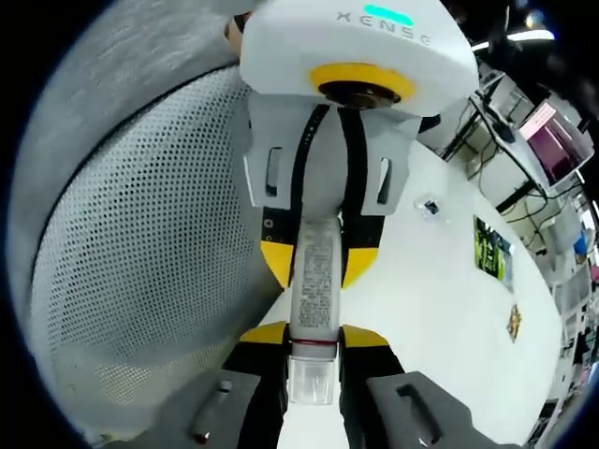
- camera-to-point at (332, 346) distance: 3.8 inches
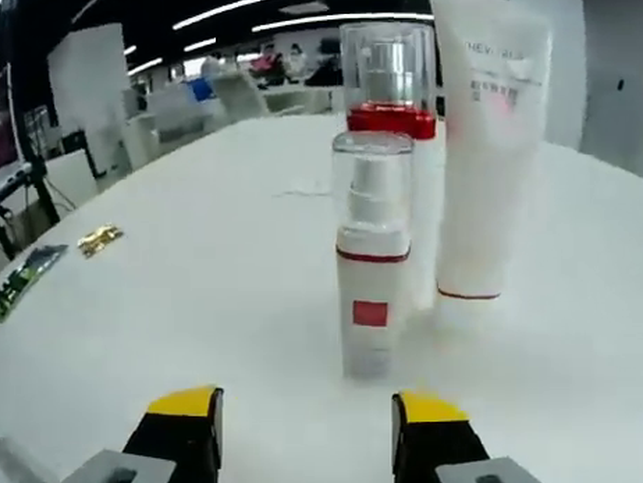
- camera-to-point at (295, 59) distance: 177.0 inches
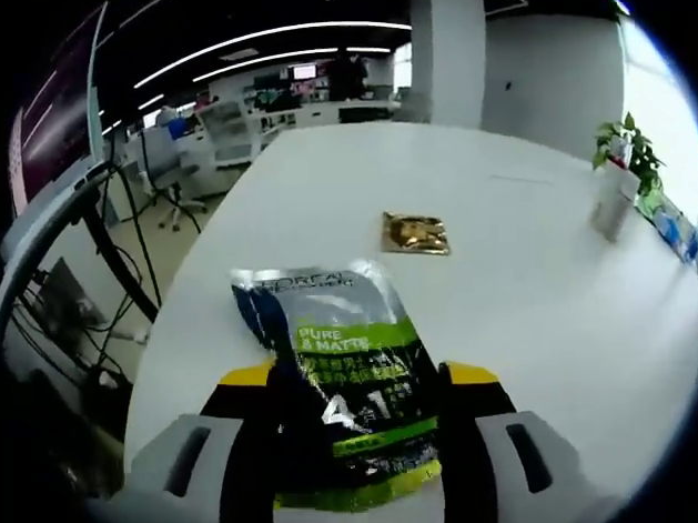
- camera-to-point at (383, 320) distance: 5.4 inches
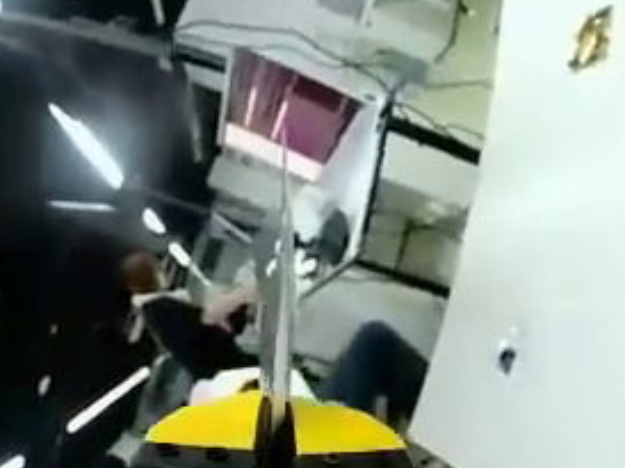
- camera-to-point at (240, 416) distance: 3.8 inches
